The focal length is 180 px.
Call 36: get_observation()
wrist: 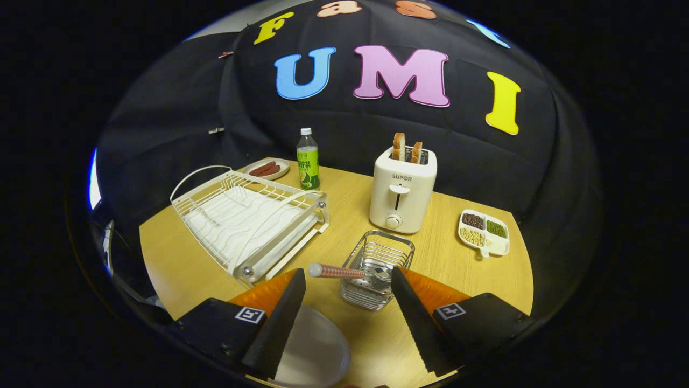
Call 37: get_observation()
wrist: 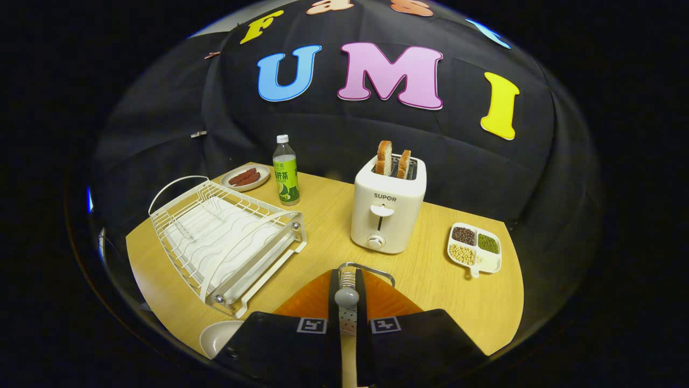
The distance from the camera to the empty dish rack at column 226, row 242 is 315 mm.
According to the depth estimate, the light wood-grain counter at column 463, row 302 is 216 mm from the camera.
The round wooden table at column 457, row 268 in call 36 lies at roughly 269 mm from the camera.
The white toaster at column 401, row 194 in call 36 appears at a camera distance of 314 mm.
